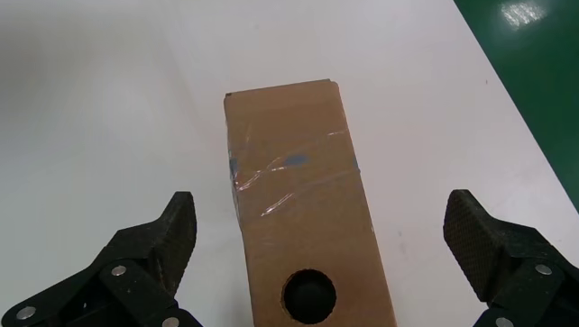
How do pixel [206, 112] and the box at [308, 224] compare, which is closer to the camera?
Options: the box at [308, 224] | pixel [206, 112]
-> the box at [308, 224]
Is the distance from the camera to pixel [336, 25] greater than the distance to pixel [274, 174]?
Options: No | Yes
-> Yes
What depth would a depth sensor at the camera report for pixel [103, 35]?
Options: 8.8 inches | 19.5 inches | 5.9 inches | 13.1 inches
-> 19.5 inches
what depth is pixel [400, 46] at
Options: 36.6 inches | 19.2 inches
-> 19.2 inches
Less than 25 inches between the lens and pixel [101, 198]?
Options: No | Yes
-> Yes
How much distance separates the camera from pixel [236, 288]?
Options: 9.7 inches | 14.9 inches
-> 14.9 inches
